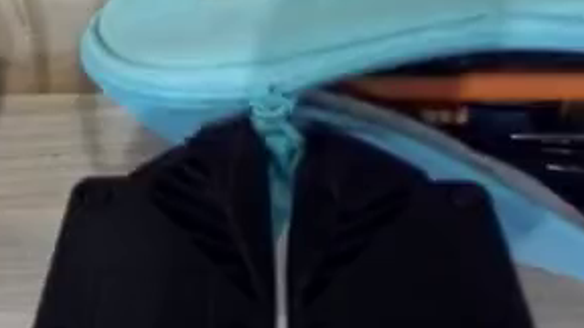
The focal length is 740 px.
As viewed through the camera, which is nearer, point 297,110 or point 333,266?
point 333,266

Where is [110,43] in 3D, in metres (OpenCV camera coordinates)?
(-0.053, -0.035, 0.211)

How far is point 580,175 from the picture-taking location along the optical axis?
0.802 feet

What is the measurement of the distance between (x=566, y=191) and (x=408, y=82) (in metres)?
0.064

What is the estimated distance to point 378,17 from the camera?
19.6 cm

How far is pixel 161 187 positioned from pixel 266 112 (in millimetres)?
39

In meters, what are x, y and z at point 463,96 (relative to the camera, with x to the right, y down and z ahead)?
(0.056, -0.023, 0.245)

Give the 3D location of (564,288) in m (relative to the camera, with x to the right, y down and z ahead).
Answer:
(0.106, 0.048, 0.297)

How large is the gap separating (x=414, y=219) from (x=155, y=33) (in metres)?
0.098

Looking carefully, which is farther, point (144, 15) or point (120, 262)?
point (144, 15)

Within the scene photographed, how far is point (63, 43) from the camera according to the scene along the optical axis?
282 mm

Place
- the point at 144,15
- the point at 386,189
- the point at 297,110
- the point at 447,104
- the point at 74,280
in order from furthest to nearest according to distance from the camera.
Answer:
the point at 447,104 → the point at 144,15 → the point at 297,110 → the point at 386,189 → the point at 74,280

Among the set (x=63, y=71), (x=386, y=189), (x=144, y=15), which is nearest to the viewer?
(x=386, y=189)

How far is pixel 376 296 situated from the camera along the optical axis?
0.138 meters

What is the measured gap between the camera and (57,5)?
278mm

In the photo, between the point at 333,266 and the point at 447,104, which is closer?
the point at 333,266

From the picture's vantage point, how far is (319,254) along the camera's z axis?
0.483ft

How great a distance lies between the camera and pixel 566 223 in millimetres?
206

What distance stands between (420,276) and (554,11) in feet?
0.320

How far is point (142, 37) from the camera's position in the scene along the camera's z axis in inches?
8.25

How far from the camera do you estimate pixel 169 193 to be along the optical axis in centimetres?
16.2

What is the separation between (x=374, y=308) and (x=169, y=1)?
132 millimetres

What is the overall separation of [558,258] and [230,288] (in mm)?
111
